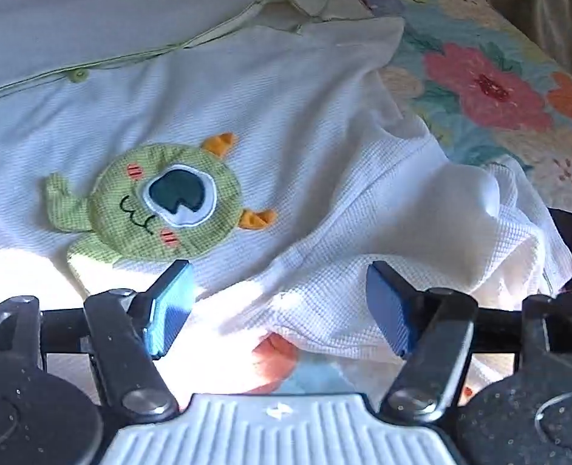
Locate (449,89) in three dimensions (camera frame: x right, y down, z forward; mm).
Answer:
(174, -146, 438)

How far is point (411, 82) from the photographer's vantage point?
0.43m

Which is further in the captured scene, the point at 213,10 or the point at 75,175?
the point at 213,10

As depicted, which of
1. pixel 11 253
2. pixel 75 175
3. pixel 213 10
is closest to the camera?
pixel 11 253

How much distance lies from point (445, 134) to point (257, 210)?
0.20 m

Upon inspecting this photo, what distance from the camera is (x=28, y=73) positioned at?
1.057ft

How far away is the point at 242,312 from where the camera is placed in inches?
9.82

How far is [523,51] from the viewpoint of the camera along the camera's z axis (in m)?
0.54

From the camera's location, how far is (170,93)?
343 millimetres

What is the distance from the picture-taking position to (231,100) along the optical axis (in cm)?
34.7

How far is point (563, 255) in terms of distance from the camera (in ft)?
0.93

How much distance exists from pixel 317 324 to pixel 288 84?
0.22 meters

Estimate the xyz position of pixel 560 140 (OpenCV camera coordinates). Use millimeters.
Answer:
(300, -90, 422)

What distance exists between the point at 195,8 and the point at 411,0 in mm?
314

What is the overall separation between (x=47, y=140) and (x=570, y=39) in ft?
2.76

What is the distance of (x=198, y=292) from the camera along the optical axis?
0.25m

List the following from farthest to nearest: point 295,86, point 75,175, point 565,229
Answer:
point 295,86, point 565,229, point 75,175

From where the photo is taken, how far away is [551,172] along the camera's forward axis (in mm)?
383

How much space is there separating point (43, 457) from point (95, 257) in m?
0.21

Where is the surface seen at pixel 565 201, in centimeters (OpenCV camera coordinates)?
(25.8, -2.0, 36.2)

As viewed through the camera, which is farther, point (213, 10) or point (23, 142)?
point (213, 10)

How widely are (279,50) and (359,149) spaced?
0.454 feet

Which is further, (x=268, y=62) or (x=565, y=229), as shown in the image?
(x=268, y=62)
